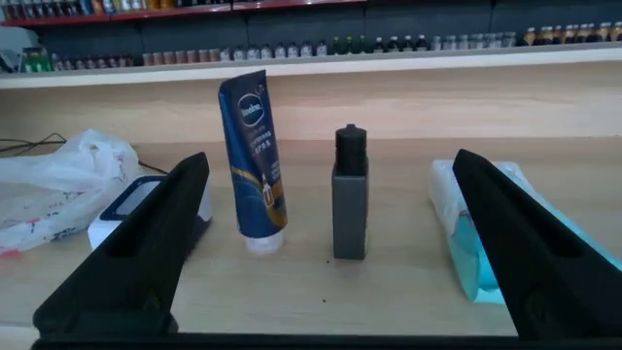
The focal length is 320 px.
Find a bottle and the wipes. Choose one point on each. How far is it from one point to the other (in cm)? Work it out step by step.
Bottle: pixel (351, 198), depth ≈ 33.9 cm
Wipes: pixel (465, 247), depth ≈ 33.5 cm
Offset in the image plane ≈ 13.2 cm
Depth offset = 33.9 − 33.5 = 0.4 cm
Total distance = √(offset in the image plane² + depth offset²) = √(13.2² + 0.4²) = 13.2 cm
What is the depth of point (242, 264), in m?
0.408
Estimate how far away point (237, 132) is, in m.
0.295
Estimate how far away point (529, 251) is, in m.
0.079
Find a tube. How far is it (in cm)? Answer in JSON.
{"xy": [255, 159], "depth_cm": 31.6}
